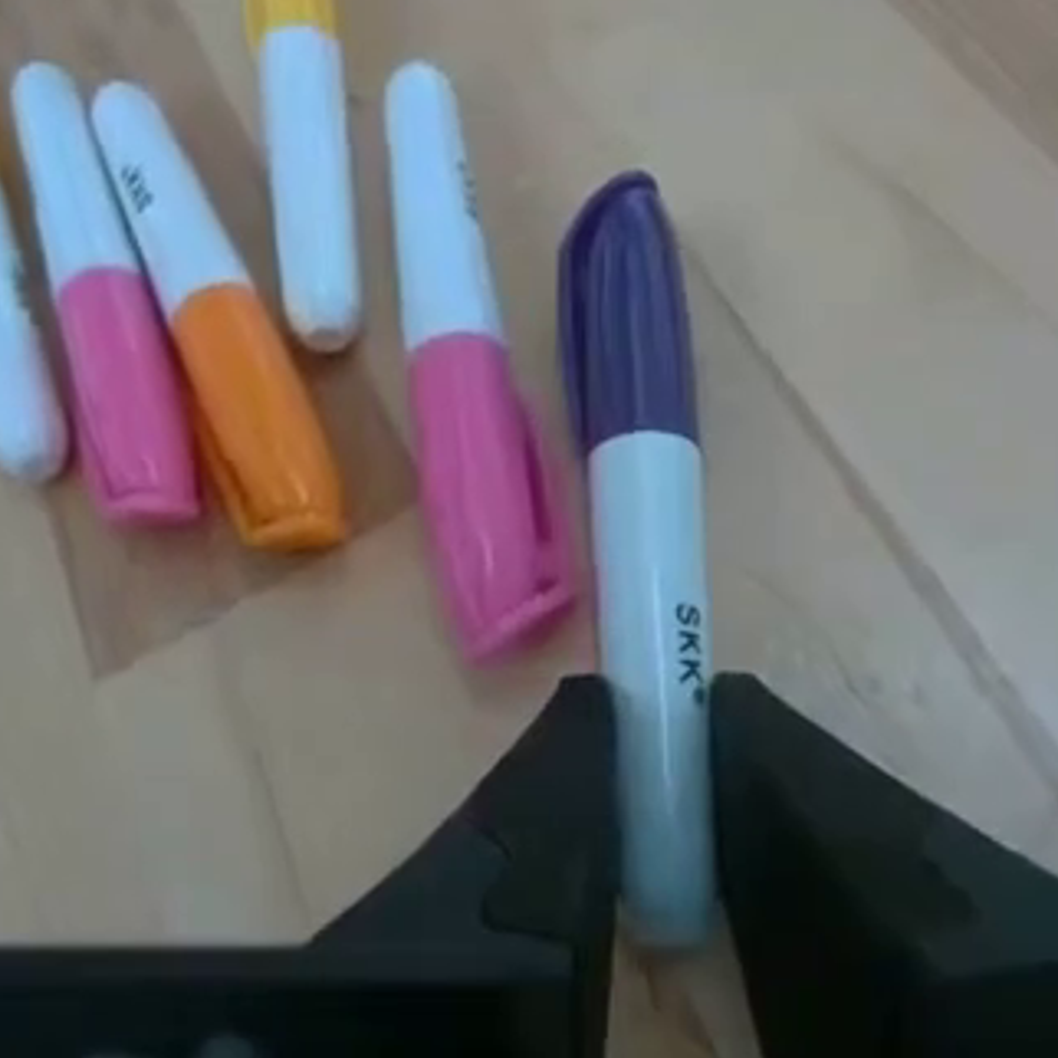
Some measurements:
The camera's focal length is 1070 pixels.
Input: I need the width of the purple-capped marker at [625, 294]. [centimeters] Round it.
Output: Something like 1cm.
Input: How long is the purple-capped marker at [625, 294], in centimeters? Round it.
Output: It's about 8cm long.
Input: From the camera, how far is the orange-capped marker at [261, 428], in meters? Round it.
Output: Approximately 0.12m.
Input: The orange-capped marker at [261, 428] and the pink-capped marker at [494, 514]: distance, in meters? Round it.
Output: Best guess: 0.03m.
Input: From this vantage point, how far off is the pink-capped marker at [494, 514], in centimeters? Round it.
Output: Somewhere near 12cm.
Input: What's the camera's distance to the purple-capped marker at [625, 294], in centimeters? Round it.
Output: Depth: 12cm.
